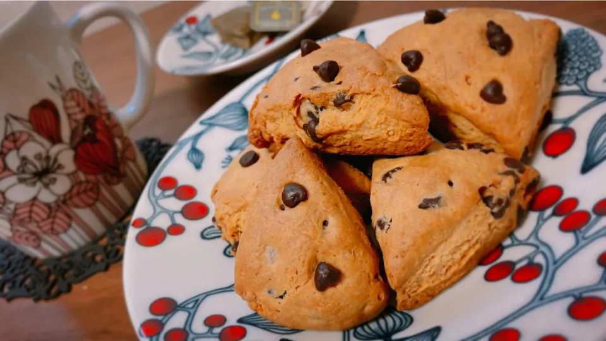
1. Of the tea bag packet at <236, 28> and the triangular scone at <307, 249>, which is a longer way from the camera?
Options: the triangular scone | the tea bag packet
the tea bag packet
2. Depth ordering question: the spot at <600, 196> in front of the spot at <160, 186> relative to the camera?
Options: No | Yes
Yes
3. How far into the scene is the spot at <315, 263>, counting from the camera?
Options: 26.2cm | 48.7cm
26.2cm
4. Guess how far the spot at <332, 251> is from the lens.
Options: 53.6cm | 26.0cm
26.0cm
5. What's the straight distance from the tea bag packet at <236, 28> over to the triangular scone at <307, 249>?
Options: 45.5cm | 16.4cm | 9.8cm | 27.3cm
27.3cm
